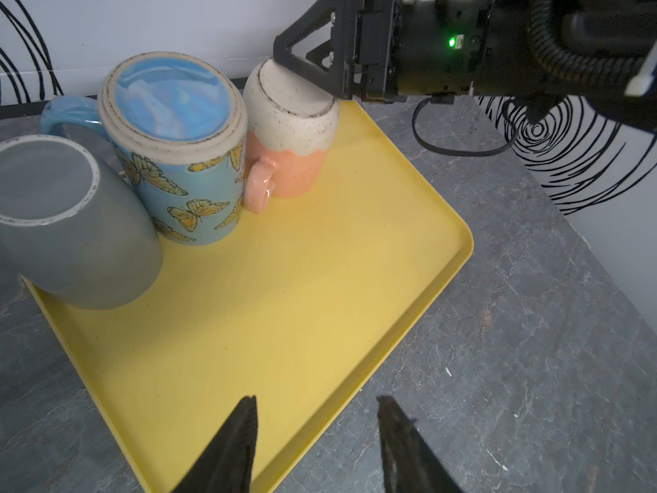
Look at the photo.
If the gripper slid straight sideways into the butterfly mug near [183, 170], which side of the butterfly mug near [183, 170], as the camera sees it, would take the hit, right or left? right
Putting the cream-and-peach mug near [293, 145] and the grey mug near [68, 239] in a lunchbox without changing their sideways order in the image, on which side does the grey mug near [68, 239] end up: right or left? left
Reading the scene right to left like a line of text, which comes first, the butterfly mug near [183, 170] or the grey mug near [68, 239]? the butterfly mug
